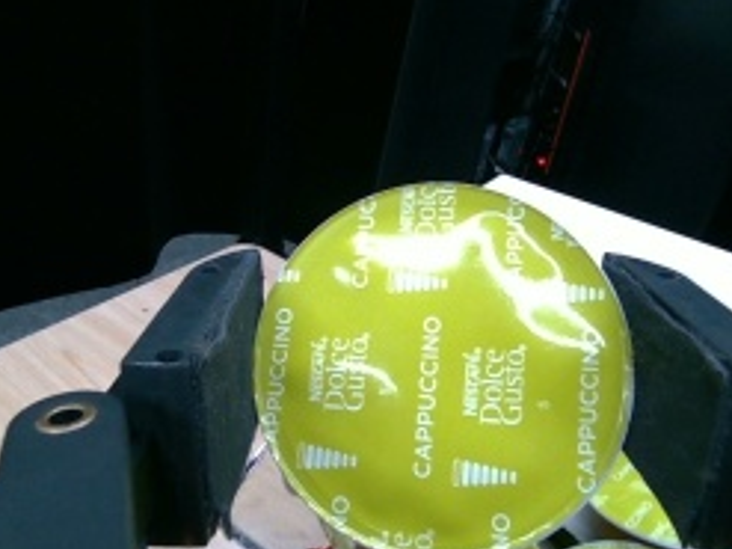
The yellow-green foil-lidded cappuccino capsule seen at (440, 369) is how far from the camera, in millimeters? 83
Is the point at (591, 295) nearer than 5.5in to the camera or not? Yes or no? yes
